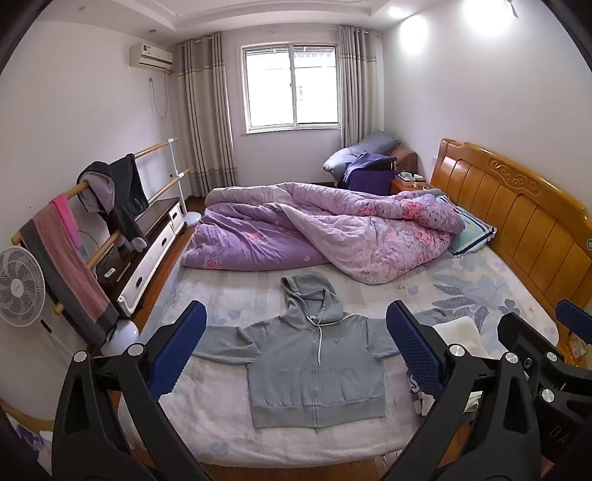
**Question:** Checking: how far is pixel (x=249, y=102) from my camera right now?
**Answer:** 2844mm, roughly.

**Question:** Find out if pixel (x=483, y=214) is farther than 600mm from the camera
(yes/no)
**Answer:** yes

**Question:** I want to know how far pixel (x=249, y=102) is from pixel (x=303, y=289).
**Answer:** Close to 2964mm.

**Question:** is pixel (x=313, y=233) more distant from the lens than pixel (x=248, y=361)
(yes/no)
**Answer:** yes

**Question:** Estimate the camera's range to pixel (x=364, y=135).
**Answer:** Its depth is about 2948mm.

